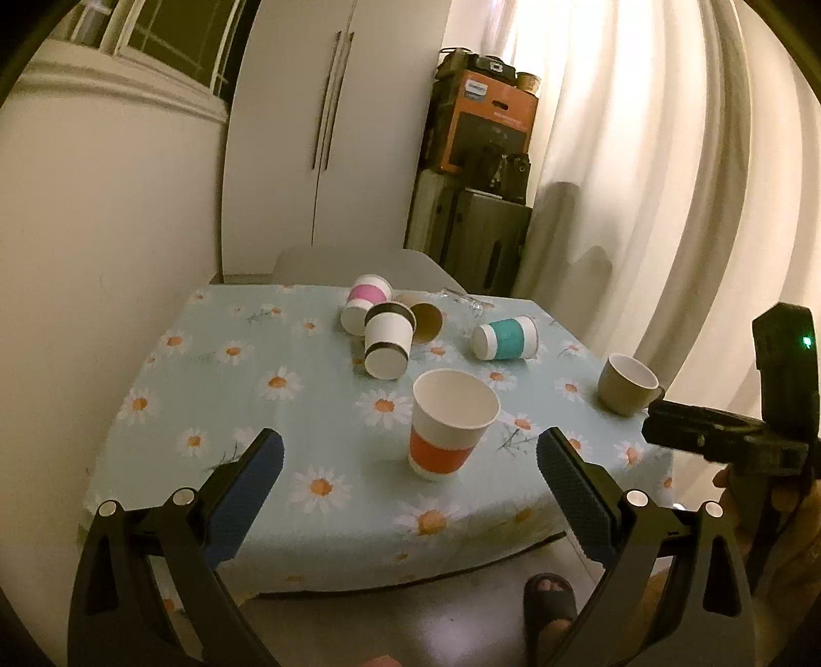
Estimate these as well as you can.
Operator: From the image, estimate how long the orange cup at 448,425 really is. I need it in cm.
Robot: 9.6
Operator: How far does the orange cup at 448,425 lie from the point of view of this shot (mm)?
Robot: 231
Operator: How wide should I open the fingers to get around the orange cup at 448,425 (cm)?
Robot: 6.2
